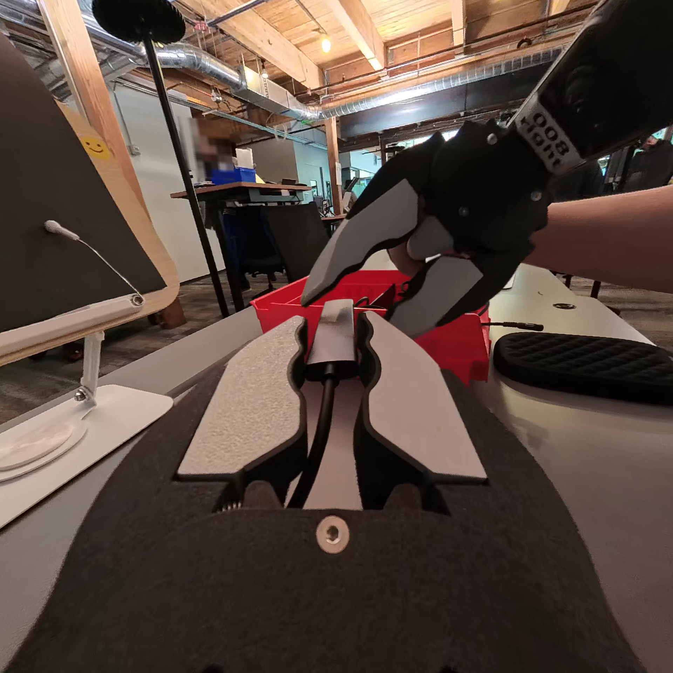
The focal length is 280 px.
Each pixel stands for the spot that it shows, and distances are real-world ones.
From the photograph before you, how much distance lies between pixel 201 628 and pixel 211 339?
1.848 ft

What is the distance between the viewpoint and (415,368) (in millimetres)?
94

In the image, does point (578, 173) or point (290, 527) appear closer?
point (290, 527)

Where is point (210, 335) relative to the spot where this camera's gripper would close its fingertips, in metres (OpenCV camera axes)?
(-0.254, 0.007, 0.428)

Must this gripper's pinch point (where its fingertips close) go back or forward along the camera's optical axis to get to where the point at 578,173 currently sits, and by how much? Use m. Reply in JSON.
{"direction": "forward", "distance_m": 1.295}

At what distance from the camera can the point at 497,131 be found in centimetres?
15.9

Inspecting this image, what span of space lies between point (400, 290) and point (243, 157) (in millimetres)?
2263

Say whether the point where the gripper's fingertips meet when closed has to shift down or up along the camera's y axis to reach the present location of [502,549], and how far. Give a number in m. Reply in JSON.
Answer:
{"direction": "down", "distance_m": 0.045}

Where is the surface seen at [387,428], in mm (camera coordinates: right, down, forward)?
(13, 24, 73)

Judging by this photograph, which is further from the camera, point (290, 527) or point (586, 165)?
point (586, 165)

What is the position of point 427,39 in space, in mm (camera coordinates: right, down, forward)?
(1518, -4952, 4712)

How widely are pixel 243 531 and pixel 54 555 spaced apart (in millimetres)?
262

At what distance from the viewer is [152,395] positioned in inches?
14.69

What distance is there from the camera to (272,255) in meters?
3.19

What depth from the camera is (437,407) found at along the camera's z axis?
0.261 ft

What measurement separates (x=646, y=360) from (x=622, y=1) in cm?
37.5

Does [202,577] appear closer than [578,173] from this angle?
Yes

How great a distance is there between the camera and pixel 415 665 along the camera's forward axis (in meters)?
0.04

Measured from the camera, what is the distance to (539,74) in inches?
179.70

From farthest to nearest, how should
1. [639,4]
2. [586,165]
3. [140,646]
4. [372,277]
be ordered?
[586,165], [372,277], [639,4], [140,646]

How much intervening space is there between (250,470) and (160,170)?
19.748 ft

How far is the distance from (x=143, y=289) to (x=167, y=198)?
18.467 ft

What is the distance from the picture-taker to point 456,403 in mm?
81

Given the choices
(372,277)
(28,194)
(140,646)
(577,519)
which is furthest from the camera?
(372,277)

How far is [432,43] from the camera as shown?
185.28 inches

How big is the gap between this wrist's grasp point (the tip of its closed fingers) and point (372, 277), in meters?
0.38

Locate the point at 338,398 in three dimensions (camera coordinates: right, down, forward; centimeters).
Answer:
(0.3, 7.4, 33.7)
